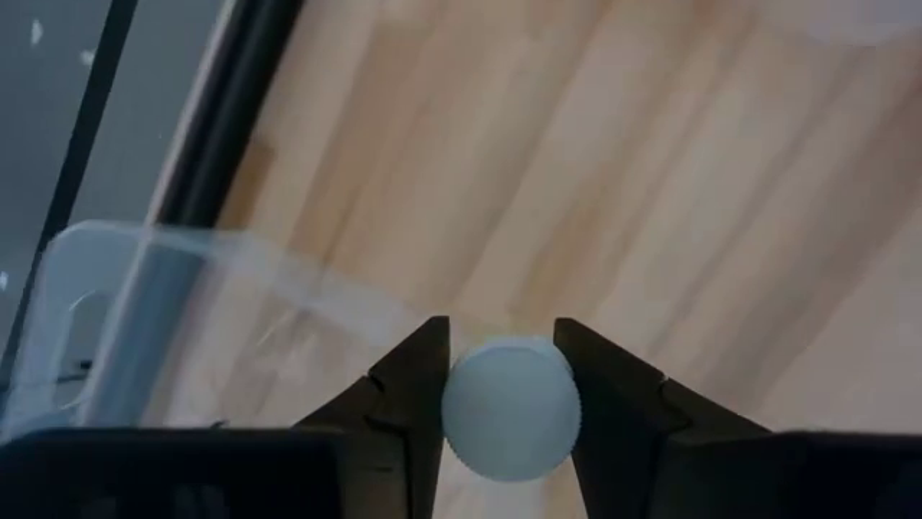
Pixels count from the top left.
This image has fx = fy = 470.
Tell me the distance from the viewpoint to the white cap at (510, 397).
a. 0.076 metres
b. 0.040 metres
a
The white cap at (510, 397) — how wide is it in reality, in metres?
0.023 metres
